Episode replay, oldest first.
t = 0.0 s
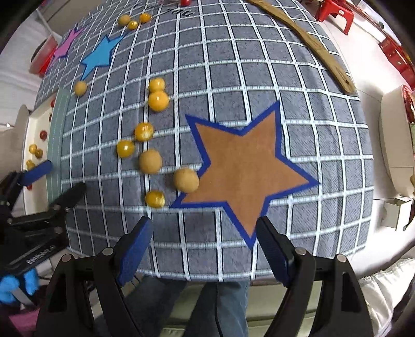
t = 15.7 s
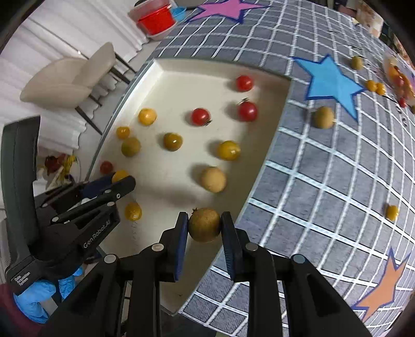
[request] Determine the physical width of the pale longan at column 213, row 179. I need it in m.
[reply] about 0.026 meters
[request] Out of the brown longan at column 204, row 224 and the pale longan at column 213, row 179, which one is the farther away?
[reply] the pale longan
